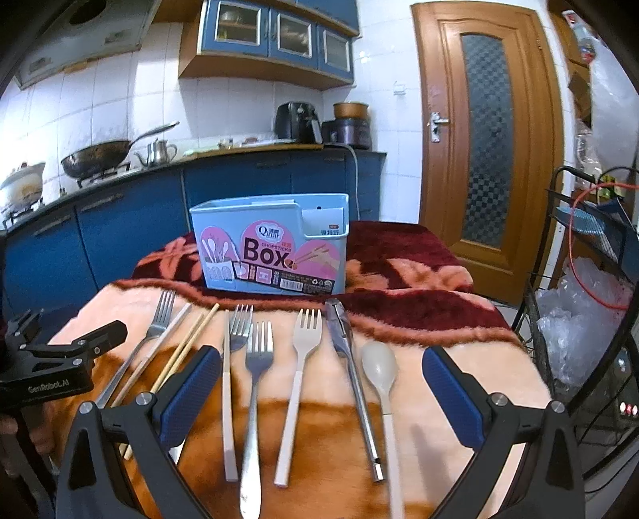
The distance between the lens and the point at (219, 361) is ten centimetres.
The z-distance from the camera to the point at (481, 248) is one hundred seventeen centimetres.
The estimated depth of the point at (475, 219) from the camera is one hundred fourteen centimetres.
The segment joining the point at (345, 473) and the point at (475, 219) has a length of one hundred forty-one centimetres.
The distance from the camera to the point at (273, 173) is ninety-one centimetres.
